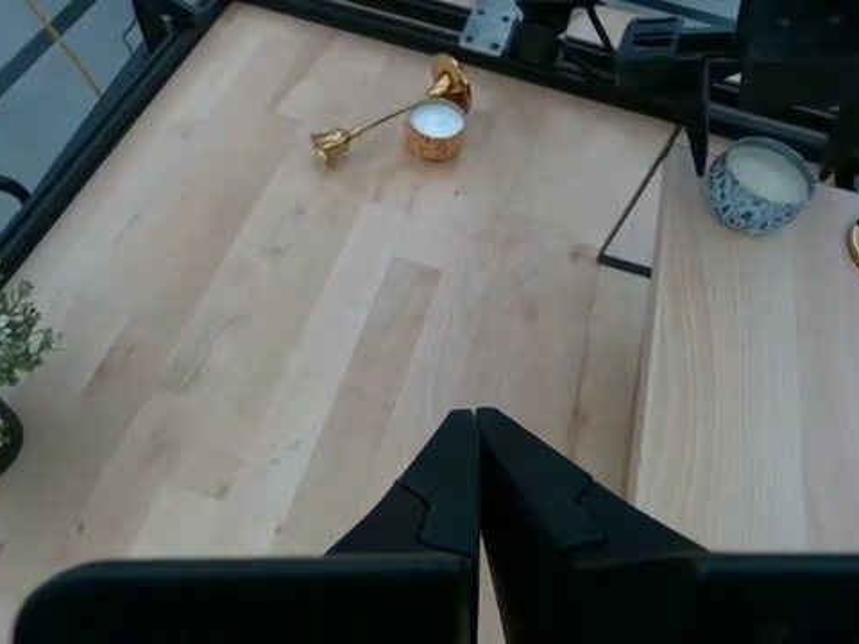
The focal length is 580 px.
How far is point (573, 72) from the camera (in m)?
0.660
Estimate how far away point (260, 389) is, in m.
0.469
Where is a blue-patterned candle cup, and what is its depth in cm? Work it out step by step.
Pixel: (761, 179)
Edge pixels: (721, 222), (792, 151)
Apparent span = sqrt((792 - 721)^2 + (222 - 151)^2) = 100 px
True span ≈ 6.6 cm
Distance = focal length * true span / apparent span = 580 * 6.6 / 100 = 38.3 cm
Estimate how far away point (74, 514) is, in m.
0.413
